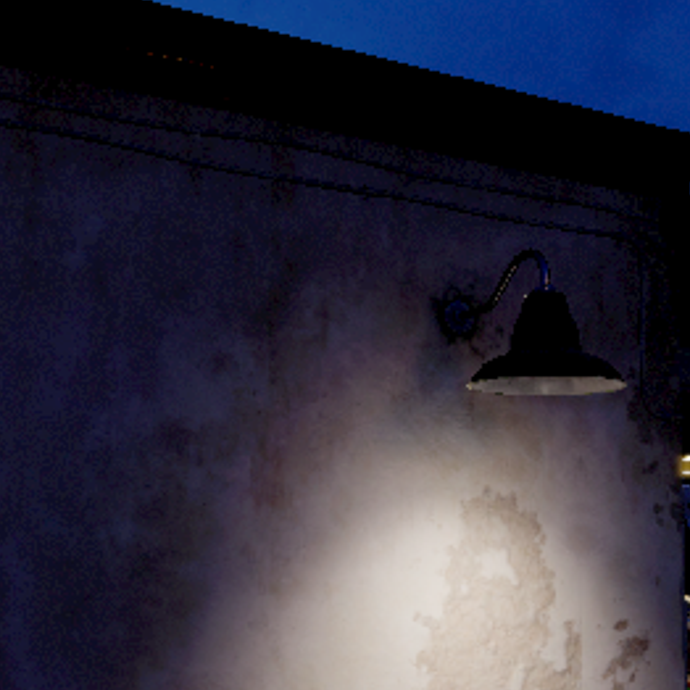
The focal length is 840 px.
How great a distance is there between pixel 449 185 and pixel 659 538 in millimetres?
1580

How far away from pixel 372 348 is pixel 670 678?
173cm

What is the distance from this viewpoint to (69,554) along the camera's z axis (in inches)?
93.8

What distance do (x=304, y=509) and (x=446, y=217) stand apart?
1174 mm

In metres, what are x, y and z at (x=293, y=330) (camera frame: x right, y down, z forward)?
(-0.17, -0.04, 2.77)

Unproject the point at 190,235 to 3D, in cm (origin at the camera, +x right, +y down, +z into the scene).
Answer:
(-49, -34, 268)

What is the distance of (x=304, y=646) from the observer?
8.59ft

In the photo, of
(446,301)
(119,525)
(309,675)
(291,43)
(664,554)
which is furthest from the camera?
(664,554)

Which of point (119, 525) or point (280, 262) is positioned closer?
point (119, 525)

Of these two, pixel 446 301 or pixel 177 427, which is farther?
pixel 446 301

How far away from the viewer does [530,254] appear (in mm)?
2645

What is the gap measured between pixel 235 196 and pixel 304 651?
1478 millimetres

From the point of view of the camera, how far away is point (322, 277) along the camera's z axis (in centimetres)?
284

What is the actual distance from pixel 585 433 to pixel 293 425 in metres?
1.17

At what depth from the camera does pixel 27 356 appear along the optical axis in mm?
2424

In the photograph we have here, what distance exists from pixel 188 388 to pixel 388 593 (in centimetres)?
95

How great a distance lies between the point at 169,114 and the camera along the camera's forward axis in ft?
8.91

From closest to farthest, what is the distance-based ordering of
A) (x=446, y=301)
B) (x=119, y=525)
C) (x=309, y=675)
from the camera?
(x=119, y=525)
(x=309, y=675)
(x=446, y=301)

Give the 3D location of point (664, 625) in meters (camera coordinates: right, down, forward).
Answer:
(1.23, 1.08, 3.20)

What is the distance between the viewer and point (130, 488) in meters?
2.48

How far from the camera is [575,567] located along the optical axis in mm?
3076

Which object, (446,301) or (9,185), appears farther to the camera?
(446,301)

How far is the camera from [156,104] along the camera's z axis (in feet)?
8.87
